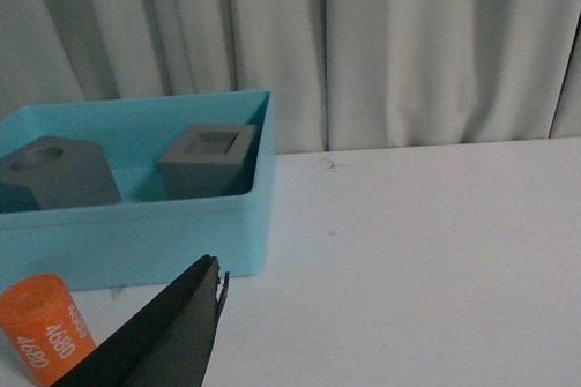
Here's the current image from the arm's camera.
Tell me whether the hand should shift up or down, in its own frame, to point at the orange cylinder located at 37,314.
Go down.
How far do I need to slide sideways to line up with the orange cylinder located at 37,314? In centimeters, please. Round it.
23 cm left.
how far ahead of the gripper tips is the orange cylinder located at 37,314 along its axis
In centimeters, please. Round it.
It's 14 cm.
